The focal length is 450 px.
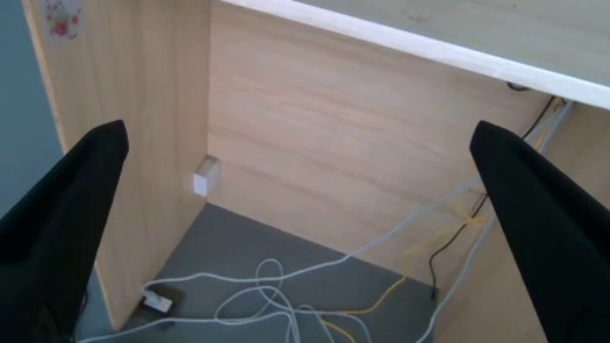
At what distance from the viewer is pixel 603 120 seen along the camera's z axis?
0.71m

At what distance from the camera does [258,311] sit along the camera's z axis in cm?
119.5

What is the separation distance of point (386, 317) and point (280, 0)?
3.346 feet

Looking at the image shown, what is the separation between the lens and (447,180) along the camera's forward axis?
1.04 meters

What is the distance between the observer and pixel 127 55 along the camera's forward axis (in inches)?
27.44

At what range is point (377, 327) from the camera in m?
1.19

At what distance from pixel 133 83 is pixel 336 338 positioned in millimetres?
801

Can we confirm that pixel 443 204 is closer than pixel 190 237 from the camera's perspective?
Yes

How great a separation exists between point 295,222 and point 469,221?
1.543 ft

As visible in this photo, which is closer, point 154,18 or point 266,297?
point 154,18

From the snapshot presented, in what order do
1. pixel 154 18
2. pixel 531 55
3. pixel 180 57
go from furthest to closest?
pixel 180 57 → pixel 154 18 → pixel 531 55

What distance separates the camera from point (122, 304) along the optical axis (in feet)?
3.59

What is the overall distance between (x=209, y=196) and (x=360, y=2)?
105.4 centimetres

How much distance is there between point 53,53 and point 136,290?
0.76 m

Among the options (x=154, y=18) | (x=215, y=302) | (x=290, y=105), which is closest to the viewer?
(x=154, y=18)

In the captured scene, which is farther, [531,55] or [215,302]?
[215,302]

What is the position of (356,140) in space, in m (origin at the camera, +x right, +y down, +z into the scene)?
(0.119, -0.071, 1.045)

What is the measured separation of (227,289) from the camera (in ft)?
4.03

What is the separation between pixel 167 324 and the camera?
45.49 inches

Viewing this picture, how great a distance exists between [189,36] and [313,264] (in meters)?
0.72

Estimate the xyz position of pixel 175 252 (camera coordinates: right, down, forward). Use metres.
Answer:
(-0.370, 0.233, 1.282)

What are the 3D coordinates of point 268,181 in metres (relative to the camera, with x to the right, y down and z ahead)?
(-0.099, 0.028, 1.227)

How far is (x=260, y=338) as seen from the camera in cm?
115.2
